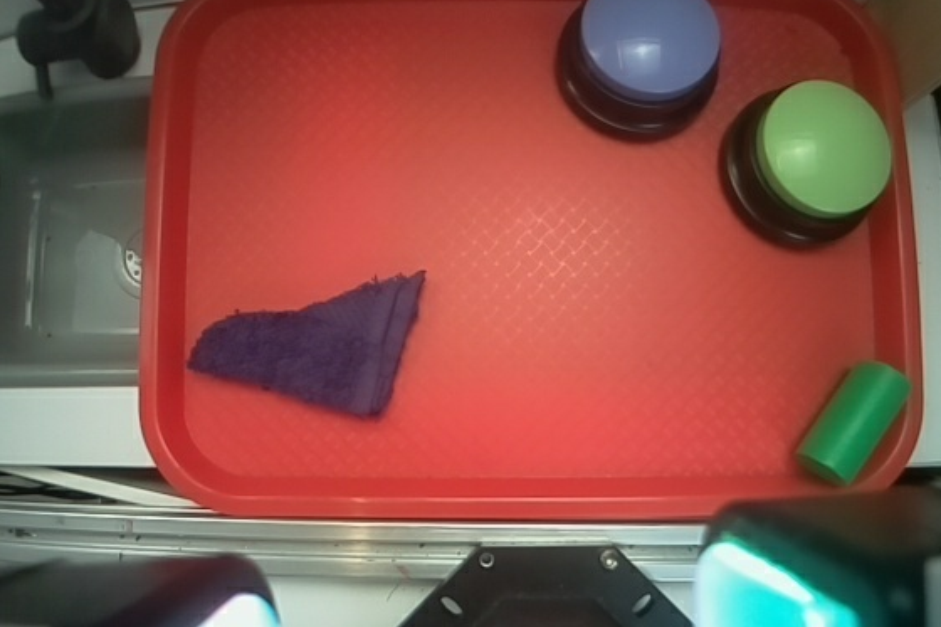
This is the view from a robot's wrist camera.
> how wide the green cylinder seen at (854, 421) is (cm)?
3.4 centimeters
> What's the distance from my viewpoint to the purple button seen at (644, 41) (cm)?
26.9 centimeters
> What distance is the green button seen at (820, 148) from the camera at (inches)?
10.7 inches
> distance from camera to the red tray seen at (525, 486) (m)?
0.287 meters
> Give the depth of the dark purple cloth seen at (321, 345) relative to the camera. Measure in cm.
28.1 centimeters
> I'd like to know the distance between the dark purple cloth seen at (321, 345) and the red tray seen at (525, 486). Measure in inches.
5.0 inches
